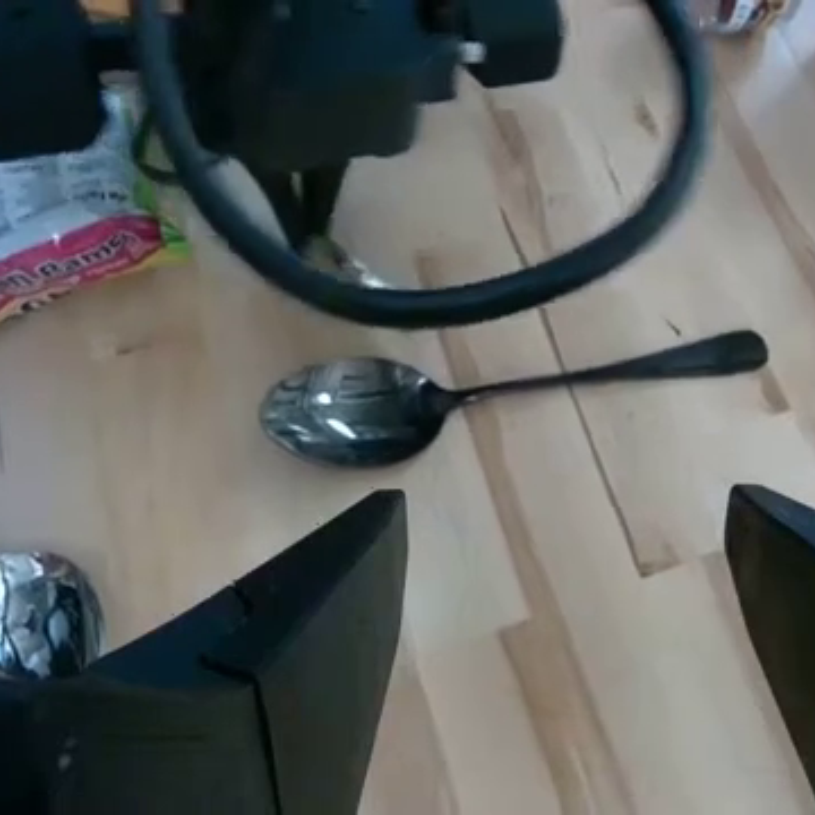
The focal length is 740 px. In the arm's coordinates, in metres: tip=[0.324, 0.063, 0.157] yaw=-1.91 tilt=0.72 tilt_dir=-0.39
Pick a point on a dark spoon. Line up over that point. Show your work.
Dark spoon: pixel (361, 413)
Where the gripper would land: (521, 620)
Gap right in the picture ≈ -0.059 m
Gap up in the picture ≈ 0.068 m
Picture right, in the arm's axes = (cos(yaw), sin(yaw)) = (cos(-1.91), sin(-1.91)) = (-0.333, -0.943)
Picture up, in the arm's axes = (-sin(yaw), cos(yaw)) = (0.943, -0.333)
Move = gap right × picture right + gap up × picture up = -0.059 × (-0.333, -0.943) + 0.068 × (0.943, -0.333) = (0.084, 0.033) m
New position = tip + move = (0.324, 0.063) + (0.084, 0.033) = (0.408, 0.096) m
Distance to move = √(0.084² + 0.033²) = 0.090 m
Already lined up (within 0.02 m)? 0.090 ≥ 0.02, so no
